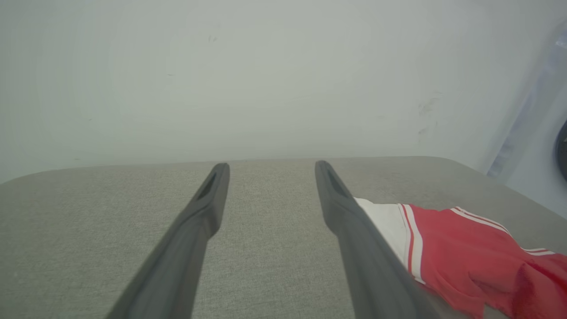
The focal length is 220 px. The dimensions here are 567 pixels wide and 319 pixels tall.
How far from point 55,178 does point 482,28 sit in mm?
1227

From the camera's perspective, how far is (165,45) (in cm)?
50.7

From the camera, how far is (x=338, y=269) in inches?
9.86

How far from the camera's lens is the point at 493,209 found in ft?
1.284

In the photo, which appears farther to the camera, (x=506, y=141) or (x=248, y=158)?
(x=506, y=141)

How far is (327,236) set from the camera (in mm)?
293

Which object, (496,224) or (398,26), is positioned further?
(398,26)

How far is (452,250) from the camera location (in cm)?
24.5

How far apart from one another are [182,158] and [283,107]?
1.082ft

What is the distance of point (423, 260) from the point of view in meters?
0.243

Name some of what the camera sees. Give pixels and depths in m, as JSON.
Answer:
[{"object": "garment", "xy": [456, 252], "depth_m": 0.241}]

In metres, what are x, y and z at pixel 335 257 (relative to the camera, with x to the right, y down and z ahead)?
(0.065, 0.128, 0.265)

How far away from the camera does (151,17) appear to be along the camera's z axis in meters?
0.479

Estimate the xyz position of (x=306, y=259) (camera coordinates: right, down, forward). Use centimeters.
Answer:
(2.9, 12.8, 25.8)

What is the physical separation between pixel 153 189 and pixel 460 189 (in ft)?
1.970

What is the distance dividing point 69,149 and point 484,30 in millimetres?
1320

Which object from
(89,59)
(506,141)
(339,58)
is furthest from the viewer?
(506,141)

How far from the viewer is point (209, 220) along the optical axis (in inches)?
3.16
